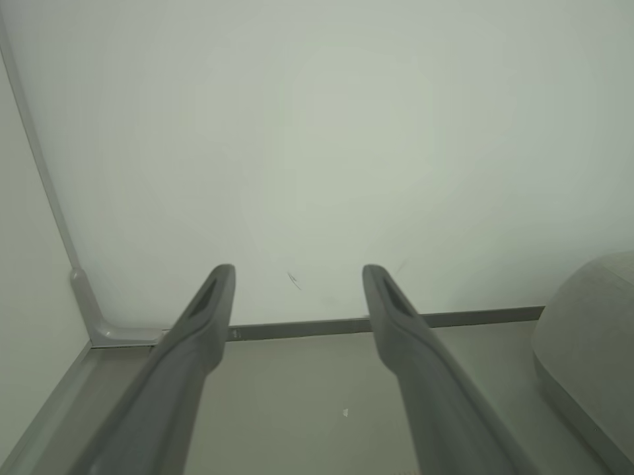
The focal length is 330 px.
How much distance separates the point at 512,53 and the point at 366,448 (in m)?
0.787

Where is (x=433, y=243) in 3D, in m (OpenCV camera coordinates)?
(0.274, 0.013, 0.772)

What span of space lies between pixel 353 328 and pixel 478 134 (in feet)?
1.771

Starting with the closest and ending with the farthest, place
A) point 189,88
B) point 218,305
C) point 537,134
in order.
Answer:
1. point 218,305
2. point 189,88
3. point 537,134

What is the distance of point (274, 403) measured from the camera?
2.170 feet

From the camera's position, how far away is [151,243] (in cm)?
68.7

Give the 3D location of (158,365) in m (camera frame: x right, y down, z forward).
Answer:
(-0.035, 0.028, 0.070)

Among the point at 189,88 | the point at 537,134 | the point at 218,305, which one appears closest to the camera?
the point at 218,305

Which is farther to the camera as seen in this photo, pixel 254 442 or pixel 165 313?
pixel 165 313

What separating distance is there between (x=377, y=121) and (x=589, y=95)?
1.483 feet

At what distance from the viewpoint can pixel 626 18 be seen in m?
0.592

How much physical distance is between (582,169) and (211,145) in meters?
0.821

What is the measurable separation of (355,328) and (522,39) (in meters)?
0.724

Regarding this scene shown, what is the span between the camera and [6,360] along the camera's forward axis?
486 mm

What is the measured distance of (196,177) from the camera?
0.643 meters

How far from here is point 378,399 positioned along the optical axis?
67.7 cm

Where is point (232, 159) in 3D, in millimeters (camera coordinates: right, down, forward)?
(-170, -157, 637)

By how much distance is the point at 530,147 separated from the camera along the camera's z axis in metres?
0.698

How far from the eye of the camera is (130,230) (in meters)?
0.668

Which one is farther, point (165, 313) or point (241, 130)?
point (165, 313)

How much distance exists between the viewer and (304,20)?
0.552m

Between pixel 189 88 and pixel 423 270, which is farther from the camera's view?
pixel 423 270

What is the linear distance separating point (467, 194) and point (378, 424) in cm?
51.6
